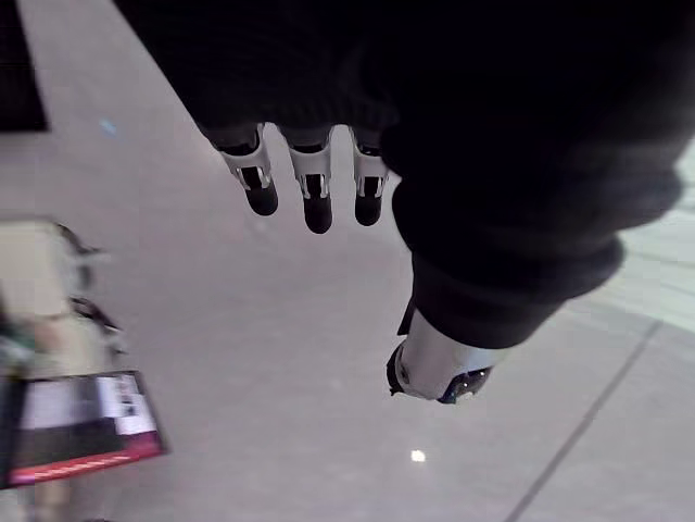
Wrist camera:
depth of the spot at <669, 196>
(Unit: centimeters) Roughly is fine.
~6 cm
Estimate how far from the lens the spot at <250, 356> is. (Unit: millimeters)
~1004 mm
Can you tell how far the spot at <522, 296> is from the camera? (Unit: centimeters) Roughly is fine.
~9 cm
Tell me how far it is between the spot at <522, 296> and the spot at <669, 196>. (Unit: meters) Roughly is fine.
~0.04 m
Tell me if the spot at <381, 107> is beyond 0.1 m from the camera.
no
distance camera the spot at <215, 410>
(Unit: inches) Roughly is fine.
~33 in
